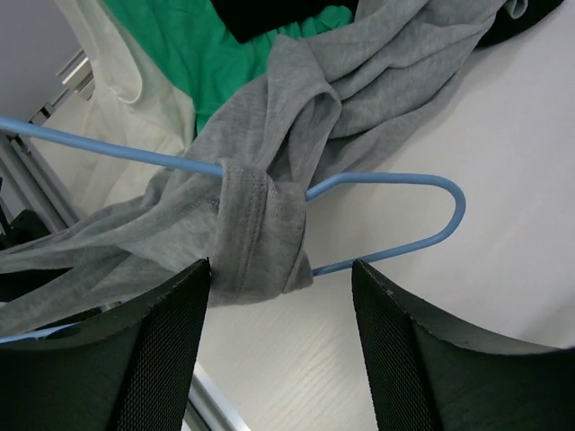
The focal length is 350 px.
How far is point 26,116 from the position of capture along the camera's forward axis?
568 millimetres

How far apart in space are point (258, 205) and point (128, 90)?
0.825 feet

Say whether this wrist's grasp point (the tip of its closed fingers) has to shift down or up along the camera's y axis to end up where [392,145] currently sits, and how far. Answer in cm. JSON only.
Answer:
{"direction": "up", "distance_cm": 8.7}

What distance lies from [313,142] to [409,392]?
0.22 m

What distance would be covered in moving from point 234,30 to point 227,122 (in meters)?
0.14

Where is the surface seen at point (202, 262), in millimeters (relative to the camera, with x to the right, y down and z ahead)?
(-34, 18, 142)

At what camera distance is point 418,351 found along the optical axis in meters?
0.08

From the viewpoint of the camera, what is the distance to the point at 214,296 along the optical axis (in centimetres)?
15.4

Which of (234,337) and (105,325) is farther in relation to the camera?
(234,337)

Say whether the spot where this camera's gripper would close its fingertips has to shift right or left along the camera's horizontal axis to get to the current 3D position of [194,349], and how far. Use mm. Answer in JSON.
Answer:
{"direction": "left", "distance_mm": 30}

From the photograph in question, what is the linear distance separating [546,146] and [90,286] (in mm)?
368

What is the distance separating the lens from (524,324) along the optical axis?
263 mm

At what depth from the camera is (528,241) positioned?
10.99 inches

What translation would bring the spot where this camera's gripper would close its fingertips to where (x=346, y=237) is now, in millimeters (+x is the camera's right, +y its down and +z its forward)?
(58, -3, 175)

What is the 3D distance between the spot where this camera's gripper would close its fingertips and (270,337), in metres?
0.19

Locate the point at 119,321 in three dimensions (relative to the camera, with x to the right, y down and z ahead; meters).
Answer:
(-0.041, 0.025, 0.085)

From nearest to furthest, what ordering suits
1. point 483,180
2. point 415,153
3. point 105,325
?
point 105,325, point 483,180, point 415,153

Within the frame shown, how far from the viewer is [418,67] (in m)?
0.31

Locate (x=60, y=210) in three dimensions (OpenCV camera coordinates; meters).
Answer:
(-0.291, -0.010, 0.447)

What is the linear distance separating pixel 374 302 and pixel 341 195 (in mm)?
229

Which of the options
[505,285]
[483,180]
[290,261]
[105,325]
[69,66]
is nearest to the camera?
[105,325]

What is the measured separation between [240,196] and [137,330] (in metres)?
0.06

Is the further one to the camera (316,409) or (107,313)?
(316,409)

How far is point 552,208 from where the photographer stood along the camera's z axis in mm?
281

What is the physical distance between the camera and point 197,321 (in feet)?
0.42

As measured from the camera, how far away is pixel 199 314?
0.438 feet

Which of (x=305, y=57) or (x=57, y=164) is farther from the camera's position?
(x=57, y=164)
